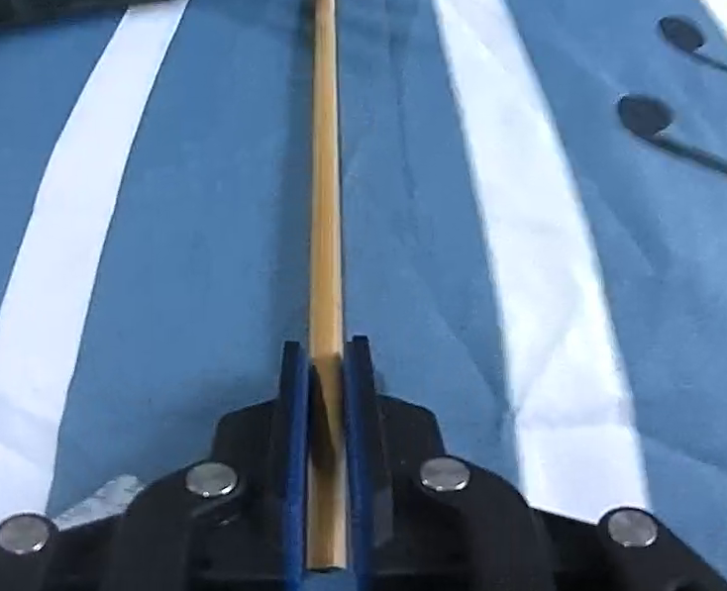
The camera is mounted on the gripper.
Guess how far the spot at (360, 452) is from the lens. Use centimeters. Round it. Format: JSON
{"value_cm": 9}
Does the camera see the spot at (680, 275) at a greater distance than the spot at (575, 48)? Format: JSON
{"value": false}
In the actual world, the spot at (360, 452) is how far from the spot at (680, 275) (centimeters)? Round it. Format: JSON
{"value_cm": 11}
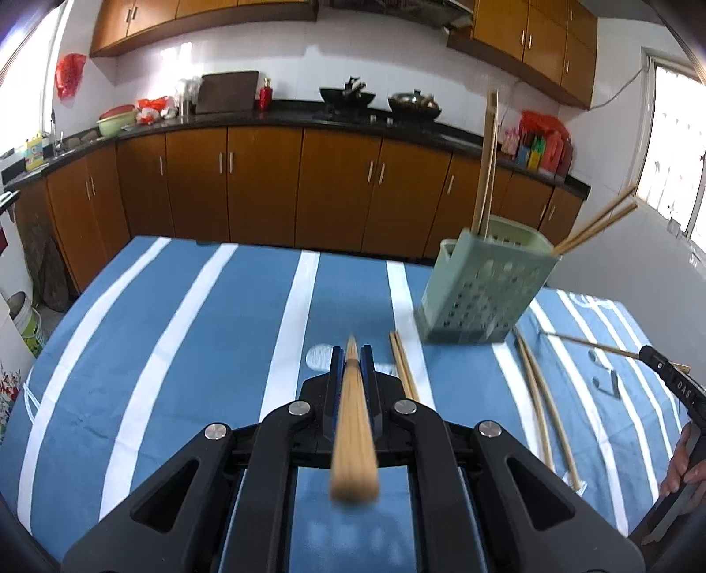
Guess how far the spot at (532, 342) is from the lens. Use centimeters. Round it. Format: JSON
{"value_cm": 33}
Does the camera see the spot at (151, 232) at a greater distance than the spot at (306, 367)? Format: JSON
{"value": true}
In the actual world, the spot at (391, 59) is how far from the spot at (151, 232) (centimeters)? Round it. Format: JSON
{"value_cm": 188}
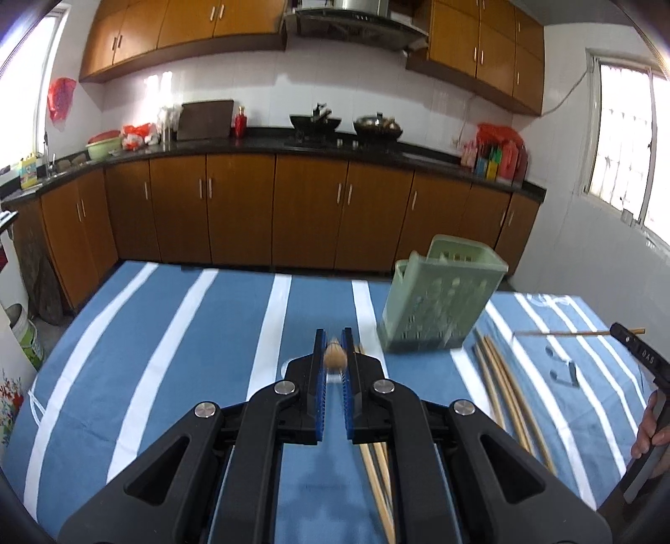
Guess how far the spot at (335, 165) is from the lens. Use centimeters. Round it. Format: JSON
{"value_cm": 126}
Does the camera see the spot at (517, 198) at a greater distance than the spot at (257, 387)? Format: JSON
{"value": true}
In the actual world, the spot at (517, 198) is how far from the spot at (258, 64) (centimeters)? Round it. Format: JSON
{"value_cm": 205}
